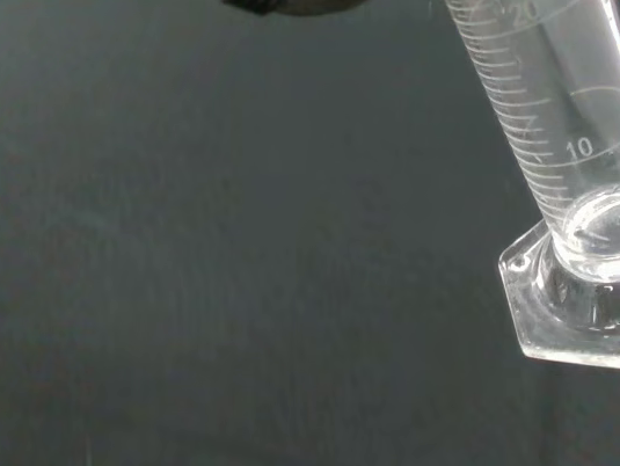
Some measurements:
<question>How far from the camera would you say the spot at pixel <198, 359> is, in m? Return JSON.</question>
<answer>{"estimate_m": 0.291}</answer>
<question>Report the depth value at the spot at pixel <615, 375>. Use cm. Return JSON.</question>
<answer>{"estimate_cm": 26.8}</answer>
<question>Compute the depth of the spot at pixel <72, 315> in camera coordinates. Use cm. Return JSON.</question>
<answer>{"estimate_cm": 31.4}</answer>
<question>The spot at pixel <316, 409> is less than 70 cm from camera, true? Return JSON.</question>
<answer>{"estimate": true}</answer>
